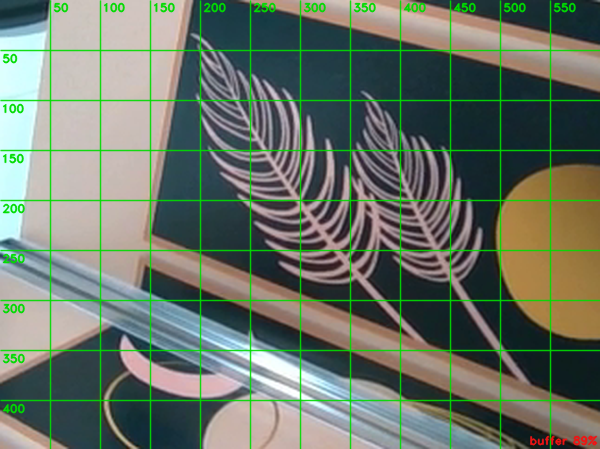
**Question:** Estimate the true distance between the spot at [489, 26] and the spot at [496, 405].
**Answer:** 39.6 cm

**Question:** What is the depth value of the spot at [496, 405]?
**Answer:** 78.7 cm

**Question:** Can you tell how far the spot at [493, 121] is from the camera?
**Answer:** 72.7 cm

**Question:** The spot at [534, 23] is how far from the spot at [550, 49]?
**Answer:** 3.0 cm

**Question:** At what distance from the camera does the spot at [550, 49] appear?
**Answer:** 68.7 cm

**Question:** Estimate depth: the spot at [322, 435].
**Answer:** 81.7 cm

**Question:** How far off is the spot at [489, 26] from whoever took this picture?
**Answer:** 70.7 cm

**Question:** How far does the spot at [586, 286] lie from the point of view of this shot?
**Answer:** 72.1 cm

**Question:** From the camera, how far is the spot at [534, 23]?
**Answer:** 68.8 cm

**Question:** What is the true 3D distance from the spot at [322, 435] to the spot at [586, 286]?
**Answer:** 32.1 cm

